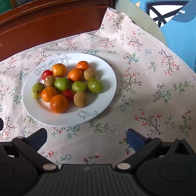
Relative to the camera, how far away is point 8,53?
323 millimetres

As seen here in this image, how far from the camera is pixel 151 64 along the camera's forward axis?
260 mm

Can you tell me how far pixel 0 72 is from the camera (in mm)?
308

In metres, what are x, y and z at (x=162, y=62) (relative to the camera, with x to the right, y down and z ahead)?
(0.133, -0.072, 0.227)

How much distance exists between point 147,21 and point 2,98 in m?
0.386

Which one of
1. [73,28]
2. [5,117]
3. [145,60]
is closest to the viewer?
[5,117]

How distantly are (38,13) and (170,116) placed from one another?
0.409 meters

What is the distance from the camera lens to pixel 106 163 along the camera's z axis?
172mm

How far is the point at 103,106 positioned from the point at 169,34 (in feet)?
0.592

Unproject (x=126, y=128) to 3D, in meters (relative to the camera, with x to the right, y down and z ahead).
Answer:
(0.050, 0.050, 0.207)

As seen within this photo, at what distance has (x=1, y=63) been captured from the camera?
324 mm

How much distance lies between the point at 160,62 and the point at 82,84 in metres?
0.167

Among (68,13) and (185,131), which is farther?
(68,13)

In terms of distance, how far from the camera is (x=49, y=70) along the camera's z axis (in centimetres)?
25.5

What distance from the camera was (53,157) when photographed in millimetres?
176

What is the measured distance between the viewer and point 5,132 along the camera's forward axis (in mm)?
198

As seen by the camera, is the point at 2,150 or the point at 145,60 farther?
the point at 145,60
